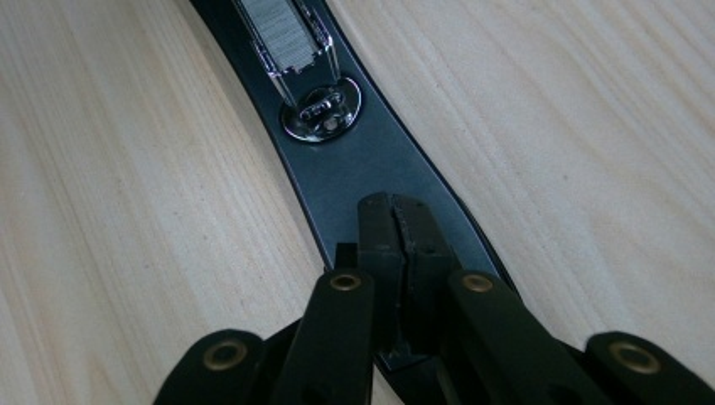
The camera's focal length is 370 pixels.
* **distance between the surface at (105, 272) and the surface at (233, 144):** 0.07 m
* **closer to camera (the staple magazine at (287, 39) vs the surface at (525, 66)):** the staple magazine at (287, 39)
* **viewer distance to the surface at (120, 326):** 0.13 m
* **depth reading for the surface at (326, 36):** 0.09 m
